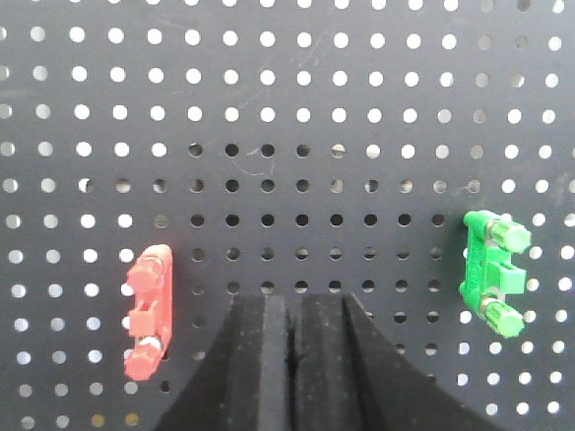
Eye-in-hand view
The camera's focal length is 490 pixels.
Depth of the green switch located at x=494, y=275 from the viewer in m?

0.201m.

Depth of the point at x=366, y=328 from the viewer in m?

0.096m.

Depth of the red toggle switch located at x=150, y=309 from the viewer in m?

0.197m.

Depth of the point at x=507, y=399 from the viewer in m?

0.243m.

